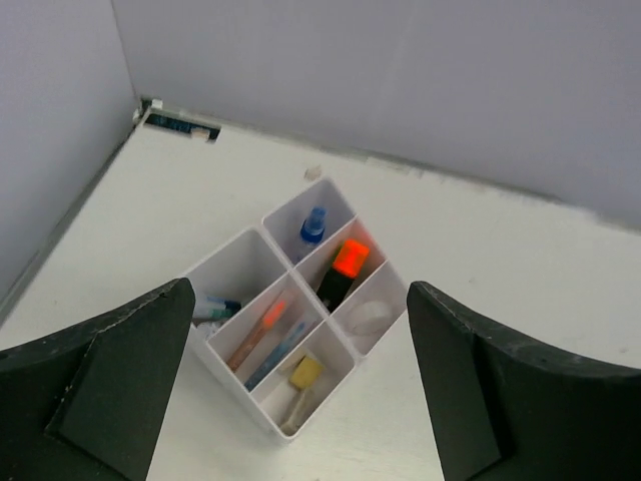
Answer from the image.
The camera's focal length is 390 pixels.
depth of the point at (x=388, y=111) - 22.9 inches
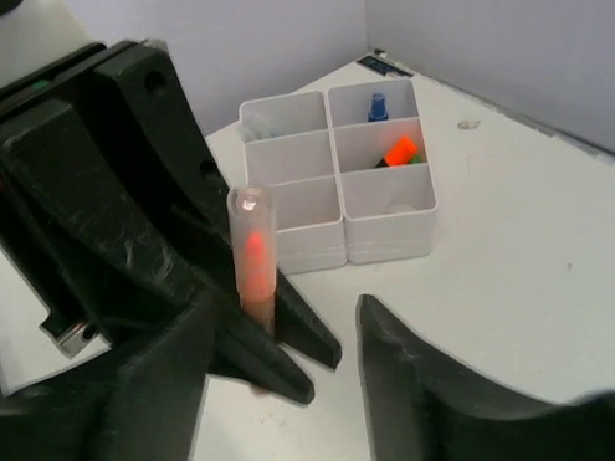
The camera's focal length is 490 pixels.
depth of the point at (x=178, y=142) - 6.2 inches
